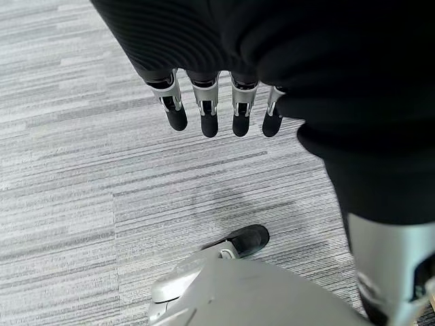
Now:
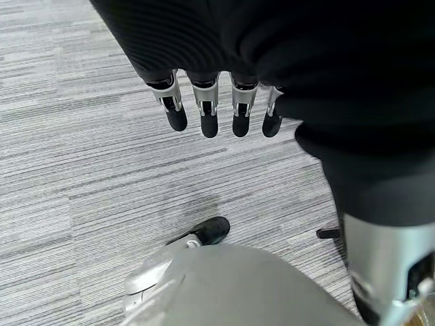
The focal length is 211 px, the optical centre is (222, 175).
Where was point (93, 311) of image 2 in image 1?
[130, 309]
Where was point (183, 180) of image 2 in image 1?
[221, 183]
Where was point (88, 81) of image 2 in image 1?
[133, 83]
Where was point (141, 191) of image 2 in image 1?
[179, 192]
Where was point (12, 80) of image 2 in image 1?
[67, 83]
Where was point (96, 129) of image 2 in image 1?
[139, 129]
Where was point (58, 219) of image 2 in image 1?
[103, 214]
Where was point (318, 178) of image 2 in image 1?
hidden
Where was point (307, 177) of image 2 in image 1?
hidden
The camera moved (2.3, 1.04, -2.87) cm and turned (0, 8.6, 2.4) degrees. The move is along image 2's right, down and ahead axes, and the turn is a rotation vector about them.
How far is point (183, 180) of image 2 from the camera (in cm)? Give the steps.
In image 1: (221, 183)
Lens distortion: small
Corrected for the turn = (221, 183) rotated by (0, -8.6, -2.4) degrees = (189, 184)
Disparity in x = 189 − 183 = 6 px, too small to triangulate
Depth ≈ 65.5 cm
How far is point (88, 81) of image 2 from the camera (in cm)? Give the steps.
In image 1: (133, 83)
Lens distortion: small
Corrected for the turn = (133, 83) rotated by (0, -8.6, -2.4) degrees = (89, 80)
Disparity in x = 89 − 88 = 1 px, too small to triangulate
Depth ≈ 72.1 cm
